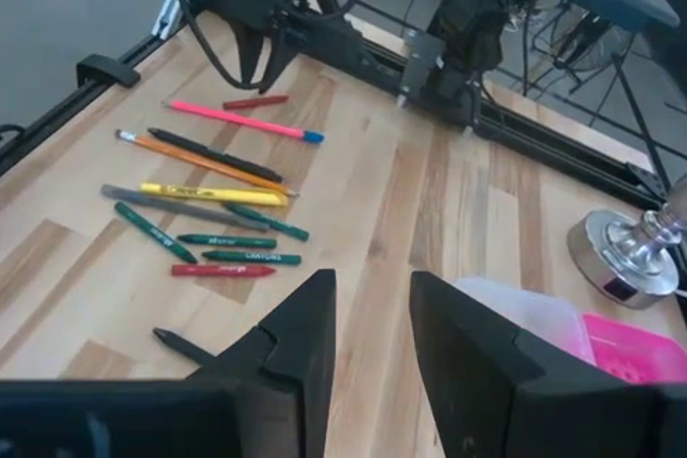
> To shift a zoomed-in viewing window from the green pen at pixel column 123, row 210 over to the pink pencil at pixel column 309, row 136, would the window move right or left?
right
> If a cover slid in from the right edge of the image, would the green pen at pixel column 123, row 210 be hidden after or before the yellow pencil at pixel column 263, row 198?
after
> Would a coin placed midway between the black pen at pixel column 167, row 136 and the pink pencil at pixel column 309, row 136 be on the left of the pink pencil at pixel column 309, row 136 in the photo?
yes
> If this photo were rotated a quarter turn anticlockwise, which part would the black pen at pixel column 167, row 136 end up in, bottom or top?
bottom
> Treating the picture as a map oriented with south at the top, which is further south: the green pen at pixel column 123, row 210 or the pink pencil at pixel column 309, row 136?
the pink pencil
